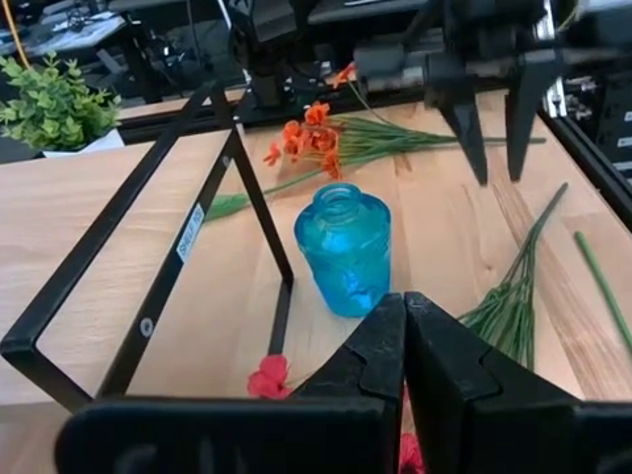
Question: What depth does the camera see the spot at [557, 335] at? Answer in m.
Answer: 0.287 m.

Question: the depth at the spot at [572, 192]? Answer in m.
Answer: 0.399 m.

Question: Quick one: the spot at [5, 294] or the spot at [171, 307], which is farther out from the camera?
Answer: The spot at [171, 307].

